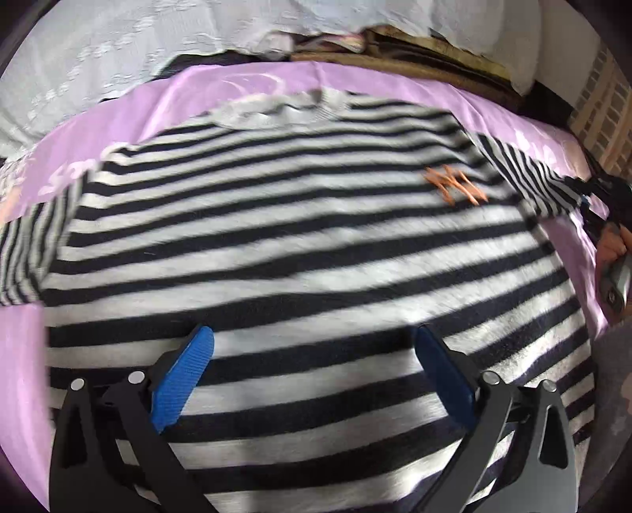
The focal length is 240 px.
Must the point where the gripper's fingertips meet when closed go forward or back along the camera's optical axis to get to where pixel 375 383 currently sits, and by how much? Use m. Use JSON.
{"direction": "back", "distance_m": 0.037}

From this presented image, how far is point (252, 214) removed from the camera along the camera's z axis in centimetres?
15.3

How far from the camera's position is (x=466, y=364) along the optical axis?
0.069 meters

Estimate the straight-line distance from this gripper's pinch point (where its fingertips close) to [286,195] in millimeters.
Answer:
88

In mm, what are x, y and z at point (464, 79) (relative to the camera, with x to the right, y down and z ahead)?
(391, -465, 403)

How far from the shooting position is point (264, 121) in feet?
0.719

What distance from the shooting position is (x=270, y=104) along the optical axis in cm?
23.8

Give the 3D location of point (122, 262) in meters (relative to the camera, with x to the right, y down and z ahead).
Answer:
(-0.127, 0.001, 0.125)

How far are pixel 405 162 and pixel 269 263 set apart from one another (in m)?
0.154

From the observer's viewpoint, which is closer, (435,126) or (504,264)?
(504,264)

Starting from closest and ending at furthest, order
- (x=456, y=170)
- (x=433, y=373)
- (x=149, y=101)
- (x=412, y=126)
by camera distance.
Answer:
(x=433, y=373) < (x=456, y=170) < (x=412, y=126) < (x=149, y=101)

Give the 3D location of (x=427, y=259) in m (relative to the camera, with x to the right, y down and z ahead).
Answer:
(0.068, 0.000, 0.134)

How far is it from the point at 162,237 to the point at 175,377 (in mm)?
103

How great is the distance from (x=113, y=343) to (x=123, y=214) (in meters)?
0.108

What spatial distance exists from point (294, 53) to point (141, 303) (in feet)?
1.773

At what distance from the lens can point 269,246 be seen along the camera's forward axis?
0.139 metres

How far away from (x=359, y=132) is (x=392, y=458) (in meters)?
0.254

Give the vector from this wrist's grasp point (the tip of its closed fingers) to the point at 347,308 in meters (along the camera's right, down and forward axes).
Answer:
(0.017, -0.012, -0.017)

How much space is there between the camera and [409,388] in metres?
0.092

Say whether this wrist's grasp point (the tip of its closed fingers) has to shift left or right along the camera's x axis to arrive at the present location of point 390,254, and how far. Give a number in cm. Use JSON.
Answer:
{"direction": "right", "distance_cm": 4.5}

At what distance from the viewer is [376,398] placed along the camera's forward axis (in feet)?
0.295

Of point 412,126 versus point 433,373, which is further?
point 412,126

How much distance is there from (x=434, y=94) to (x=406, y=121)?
0.376 ft

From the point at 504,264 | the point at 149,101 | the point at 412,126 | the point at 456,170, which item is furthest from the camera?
the point at 149,101

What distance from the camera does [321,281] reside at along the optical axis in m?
0.125

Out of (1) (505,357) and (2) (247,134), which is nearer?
(1) (505,357)

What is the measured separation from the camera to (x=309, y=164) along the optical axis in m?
0.184
